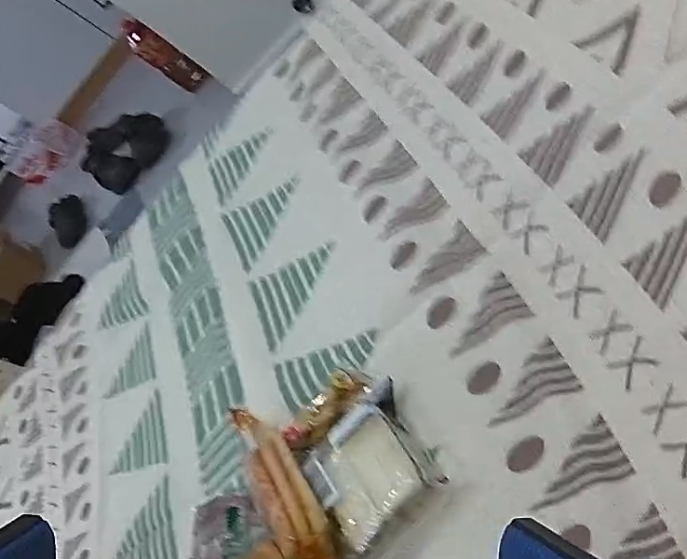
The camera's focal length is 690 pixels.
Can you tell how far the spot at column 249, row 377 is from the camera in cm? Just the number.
41.5
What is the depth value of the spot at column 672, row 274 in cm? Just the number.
25.7
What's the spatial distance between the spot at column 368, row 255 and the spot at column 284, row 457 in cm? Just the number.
12.7
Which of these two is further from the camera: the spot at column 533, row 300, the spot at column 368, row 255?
spot at column 368, row 255
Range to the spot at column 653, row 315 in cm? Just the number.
25.7
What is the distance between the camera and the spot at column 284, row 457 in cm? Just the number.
32.2
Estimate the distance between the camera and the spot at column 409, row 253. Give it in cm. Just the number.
36.8
